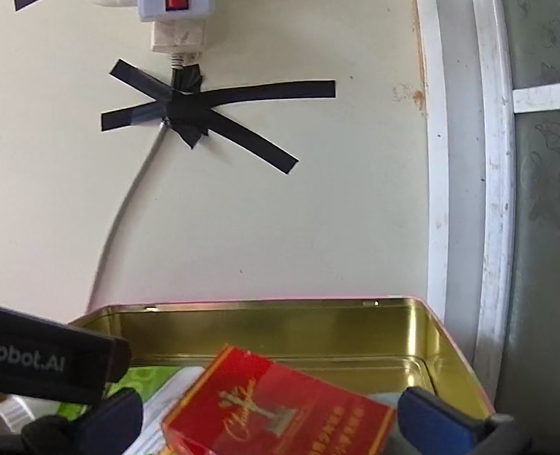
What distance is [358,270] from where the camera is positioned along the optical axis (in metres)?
0.46

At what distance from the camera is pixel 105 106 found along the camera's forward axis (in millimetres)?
404

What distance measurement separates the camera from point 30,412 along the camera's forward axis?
0.748 feet

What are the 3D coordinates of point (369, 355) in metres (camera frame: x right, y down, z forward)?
(0.081, 0.113, 0.373)

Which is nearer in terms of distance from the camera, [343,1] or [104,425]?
[104,425]

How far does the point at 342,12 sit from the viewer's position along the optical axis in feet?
1.41

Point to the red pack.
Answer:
(276,427)

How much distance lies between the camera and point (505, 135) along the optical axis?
37.9 centimetres

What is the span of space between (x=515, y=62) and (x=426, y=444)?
1.290 feet

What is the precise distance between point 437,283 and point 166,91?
34.5 centimetres

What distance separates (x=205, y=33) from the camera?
41.0cm

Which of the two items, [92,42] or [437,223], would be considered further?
[437,223]

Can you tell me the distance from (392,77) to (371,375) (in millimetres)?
306

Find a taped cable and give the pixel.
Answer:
(183,103)

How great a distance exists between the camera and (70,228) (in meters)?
0.41

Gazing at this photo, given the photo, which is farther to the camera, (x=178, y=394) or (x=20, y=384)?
(x=178, y=394)

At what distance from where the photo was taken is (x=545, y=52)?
0.32m

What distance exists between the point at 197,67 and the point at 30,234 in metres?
0.24

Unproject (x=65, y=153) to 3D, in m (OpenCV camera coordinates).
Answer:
(-0.215, -0.081, 0.403)
